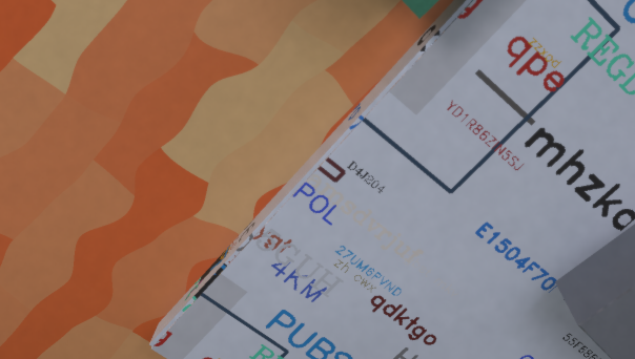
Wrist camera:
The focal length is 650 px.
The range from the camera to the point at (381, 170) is 0.161 m.
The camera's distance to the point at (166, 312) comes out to 0.195 m.
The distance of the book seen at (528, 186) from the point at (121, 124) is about 0.105 m.
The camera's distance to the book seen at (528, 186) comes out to 0.161 m.
